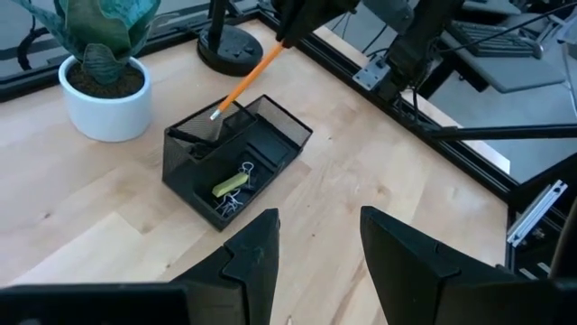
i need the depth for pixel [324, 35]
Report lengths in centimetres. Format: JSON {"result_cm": 78.1}
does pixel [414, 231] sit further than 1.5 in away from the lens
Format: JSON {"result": true}
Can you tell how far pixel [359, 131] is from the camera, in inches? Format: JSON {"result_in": 23.7}
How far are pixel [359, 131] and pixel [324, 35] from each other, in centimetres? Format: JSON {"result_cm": 33.5}
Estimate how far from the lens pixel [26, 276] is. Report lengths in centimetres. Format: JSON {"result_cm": 27.7}
